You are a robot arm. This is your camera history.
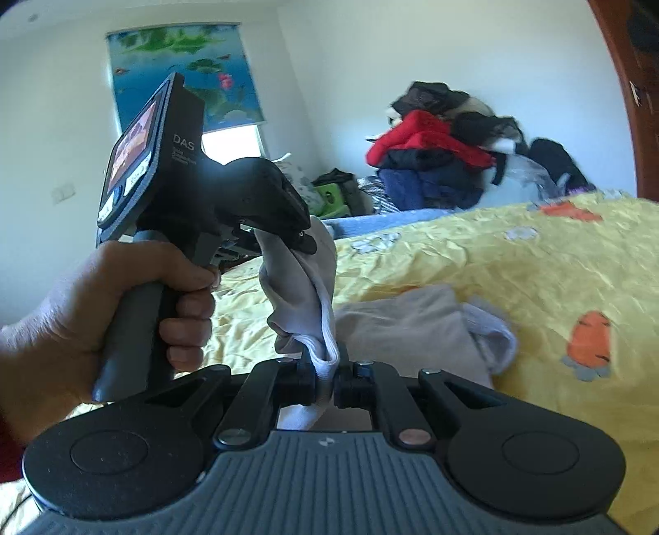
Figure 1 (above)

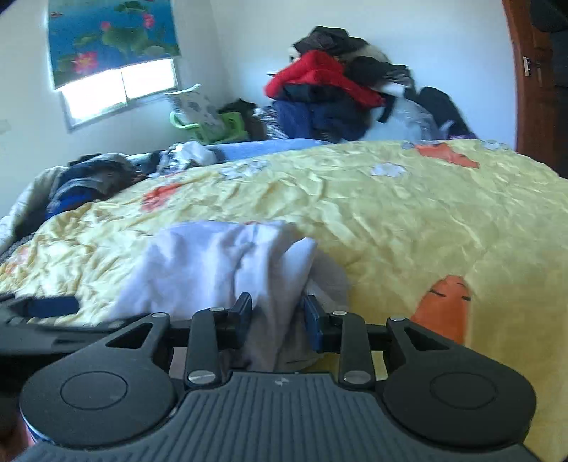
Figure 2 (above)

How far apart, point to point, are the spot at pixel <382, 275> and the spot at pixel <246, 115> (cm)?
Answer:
233.2
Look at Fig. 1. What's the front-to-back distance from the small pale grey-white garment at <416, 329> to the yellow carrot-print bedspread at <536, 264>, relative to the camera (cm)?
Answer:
6.2
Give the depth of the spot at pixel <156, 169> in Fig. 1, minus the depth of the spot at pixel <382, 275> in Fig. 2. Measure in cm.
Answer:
-7.9
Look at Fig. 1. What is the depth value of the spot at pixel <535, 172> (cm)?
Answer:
119.1
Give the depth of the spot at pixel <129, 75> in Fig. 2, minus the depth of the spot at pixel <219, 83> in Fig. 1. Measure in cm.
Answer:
-39.8
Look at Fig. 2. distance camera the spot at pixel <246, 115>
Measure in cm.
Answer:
220.1
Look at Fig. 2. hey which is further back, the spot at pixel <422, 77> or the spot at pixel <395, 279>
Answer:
spot at pixel <422, 77>
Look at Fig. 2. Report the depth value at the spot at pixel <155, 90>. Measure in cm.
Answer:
185.4
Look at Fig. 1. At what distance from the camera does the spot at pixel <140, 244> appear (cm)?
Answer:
12.9
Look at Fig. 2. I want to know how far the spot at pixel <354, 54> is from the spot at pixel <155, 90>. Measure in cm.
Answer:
165.6
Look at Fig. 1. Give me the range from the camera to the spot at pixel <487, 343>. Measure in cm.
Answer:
20.8
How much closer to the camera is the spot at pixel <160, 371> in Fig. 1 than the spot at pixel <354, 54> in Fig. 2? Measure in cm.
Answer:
113.0
